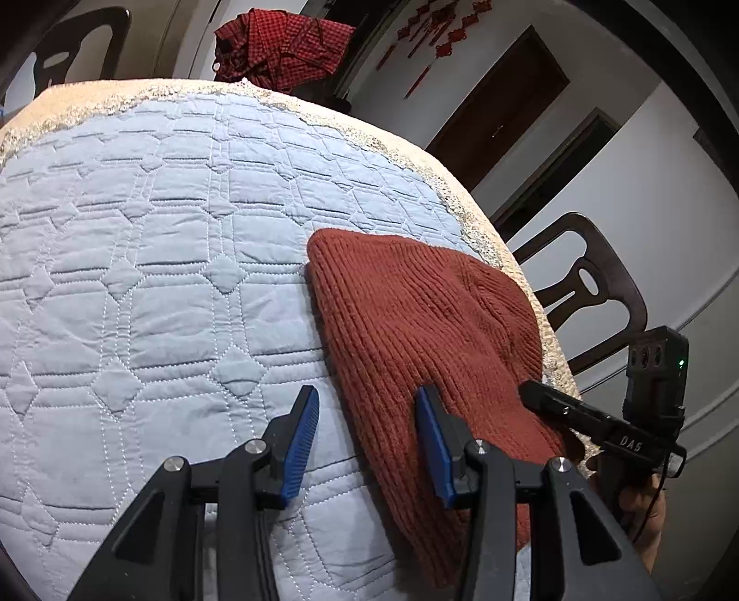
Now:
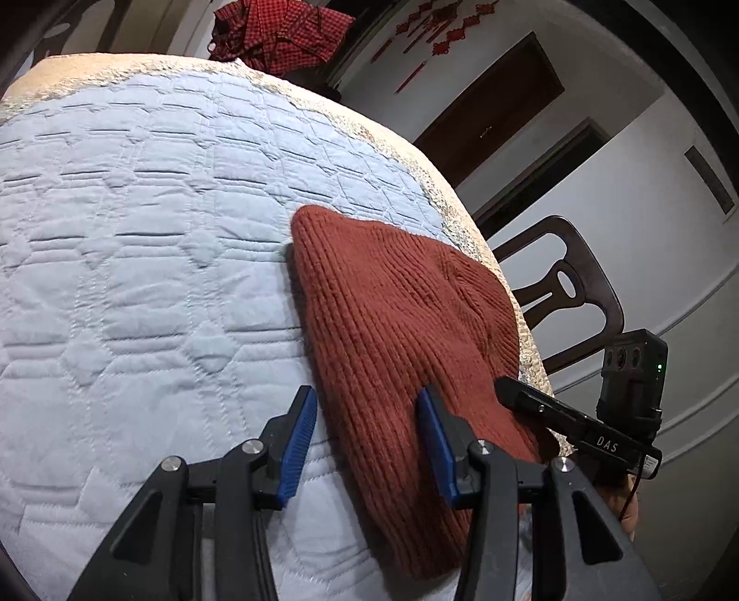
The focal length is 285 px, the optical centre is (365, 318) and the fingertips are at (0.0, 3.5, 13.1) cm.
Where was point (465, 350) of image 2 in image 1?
[485, 361]
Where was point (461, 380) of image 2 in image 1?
[481, 392]
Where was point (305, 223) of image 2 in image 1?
[321, 246]
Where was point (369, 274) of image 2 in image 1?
[387, 292]
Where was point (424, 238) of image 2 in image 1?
[443, 249]
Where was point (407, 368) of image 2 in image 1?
[426, 382]
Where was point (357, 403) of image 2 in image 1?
[381, 420]
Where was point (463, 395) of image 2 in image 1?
[484, 406]
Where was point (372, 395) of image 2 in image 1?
[395, 411]
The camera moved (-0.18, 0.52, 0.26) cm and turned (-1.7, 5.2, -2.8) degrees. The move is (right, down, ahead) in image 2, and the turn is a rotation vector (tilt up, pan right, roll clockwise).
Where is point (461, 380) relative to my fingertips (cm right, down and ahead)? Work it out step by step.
Same point in image 1: (481, 392)
Lens distortion: too large to triangulate
Estimated depth ≈ 13.4 cm
Right of the camera ≈ 4.8 cm
Down from the camera ≈ 3.1 cm
From the fingertips = (right, down, depth) - fingertips = (4.8, 3.1, 13.4) - (0.0, 3.5, 13.1) = (4.8, -0.4, 0.3) cm
If I closed now, would that point be between the fingertips? maybe
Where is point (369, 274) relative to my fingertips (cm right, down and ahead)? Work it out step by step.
Same point in image 1: (387, 292)
Lens distortion: small
Corrected for the turn = (387, 292) rotated by (1.7, -5.2, 2.8) degrees = (363, 284)
Shift in y = 284 - 274 = 10 px
Pixels from centre = 284 - 318 = -34 px
Depth = (focal length · move down - pixels from centre · move ahead) / shift = (285 · 0.52 - (-34) · 0.26) / 10 = (148.2 - (-8.84)) / 10 = 157.04 / 10 = 15.7 cm
Right of the camera = (x - centre x) · depth / focal length = (369 - 365) · 15.7 / 285 = 0.2 cm
Down from the camera = (y - centre y) · depth / focal length = (274 - 318) · 15.7 / 285 = -2.4 cm
From the fingertips = (right, down, depth) - fingertips = (0.2, -2.4, 15.7) - (0.0, 3.5, 13.1) = (0.2, -5.9, 2.6) cm
If I closed now, would that point be between the fingertips? no
